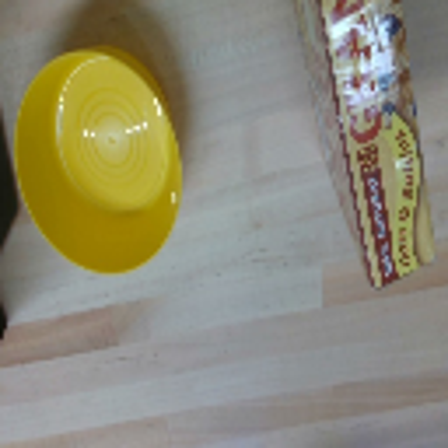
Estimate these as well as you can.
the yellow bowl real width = 12 centimeters
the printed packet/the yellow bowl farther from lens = the yellow bowl
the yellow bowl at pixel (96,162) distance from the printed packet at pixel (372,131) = 22 centimeters
